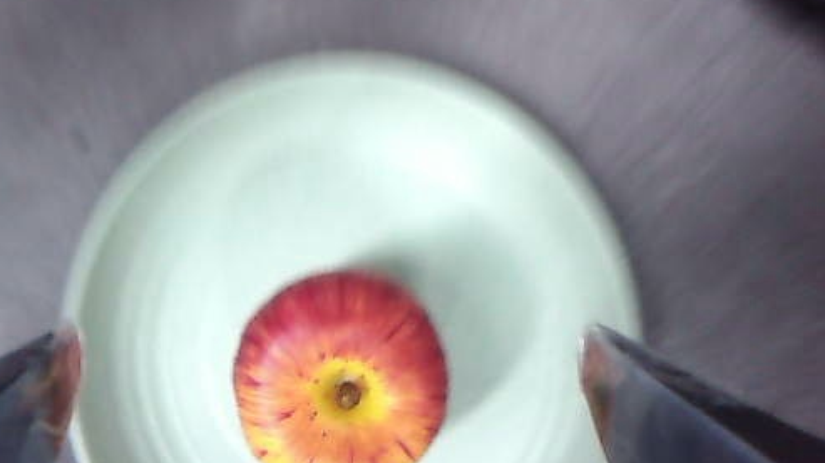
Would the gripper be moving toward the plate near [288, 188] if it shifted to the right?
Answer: No.
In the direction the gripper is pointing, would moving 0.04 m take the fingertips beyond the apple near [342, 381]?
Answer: No.
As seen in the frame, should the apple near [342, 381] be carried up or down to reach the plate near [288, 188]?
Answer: Up.
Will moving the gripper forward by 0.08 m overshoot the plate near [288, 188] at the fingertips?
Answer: No.
